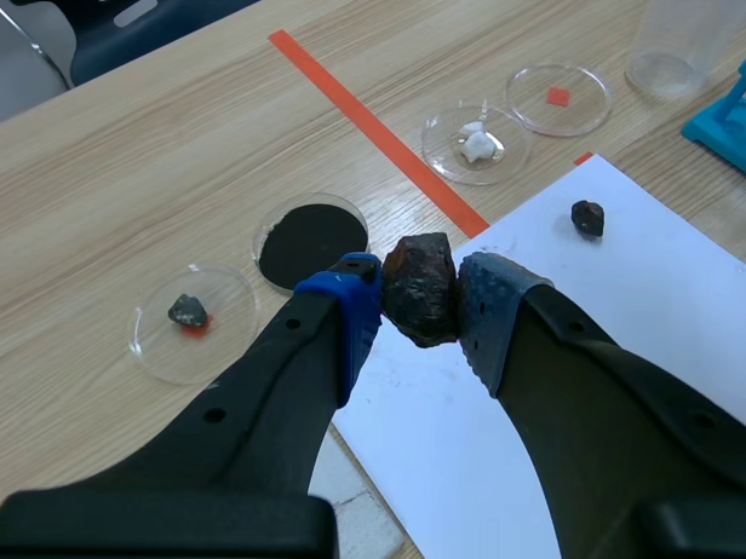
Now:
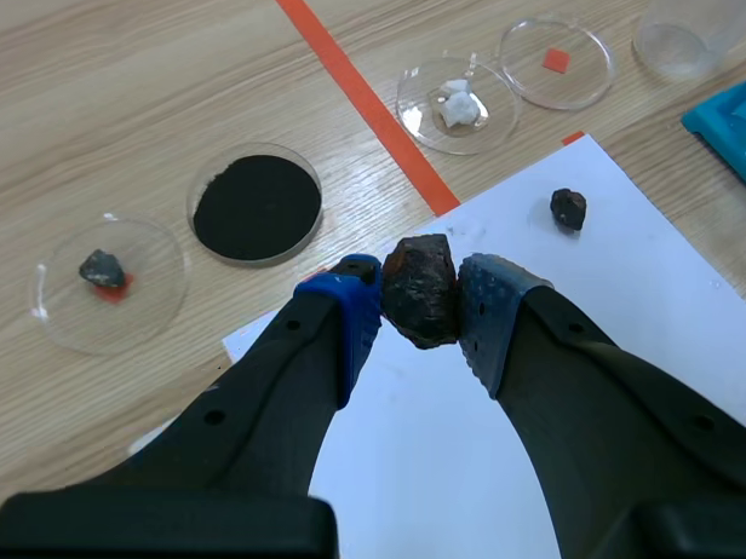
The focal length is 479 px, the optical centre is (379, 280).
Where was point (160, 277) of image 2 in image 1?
[235, 314]
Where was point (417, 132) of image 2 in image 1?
[443, 169]
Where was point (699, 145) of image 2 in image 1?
[701, 151]
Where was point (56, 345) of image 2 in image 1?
[152, 379]
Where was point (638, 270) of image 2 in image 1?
[662, 265]
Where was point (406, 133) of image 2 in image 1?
[434, 172]
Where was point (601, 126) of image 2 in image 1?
[607, 145]
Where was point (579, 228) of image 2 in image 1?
[600, 233]
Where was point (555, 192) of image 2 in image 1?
[574, 205]
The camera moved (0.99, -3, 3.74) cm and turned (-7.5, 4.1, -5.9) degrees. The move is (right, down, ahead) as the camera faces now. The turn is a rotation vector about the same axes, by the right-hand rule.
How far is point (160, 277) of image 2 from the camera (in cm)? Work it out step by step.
In image 1: (235, 314)
Lens distortion: small
With the camera's turn undone = (235, 314) rotated by (7.5, -4.1, 5.9) degrees = (197, 234)
Shift in y = 234 − 277 = -43 px
Pixels from centre = 234 − 280 = -46 px
Depth = (focal length × move down − pixels from centre × move ahead) ÷ shift = (479 × (-3) − (-46) × 3.74) ÷ (-43) = (-1437 − (-172.04)) ÷ (-43) = -1264.96 ÷ (-43) = 29.4 cm
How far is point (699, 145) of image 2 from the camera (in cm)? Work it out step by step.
In image 1: (701, 151)
Lens distortion: small
With the camera's turn undone = (701, 151) rotated by (7.5, -4.1, 5.9) degrees = (679, 121)
Shift in y = 121 − 145 = -24 px
Pixels from centre = 121 − 280 = -159 px
Depth = (focal length × move down − pixels from centre × move ahead) ÷ shift = (479 × (-3) − (-159) × 3.74) ÷ (-24) = (-1437 − (-594.66)) ÷ (-24) = -842.34 ÷ (-24) = 35.1 cm
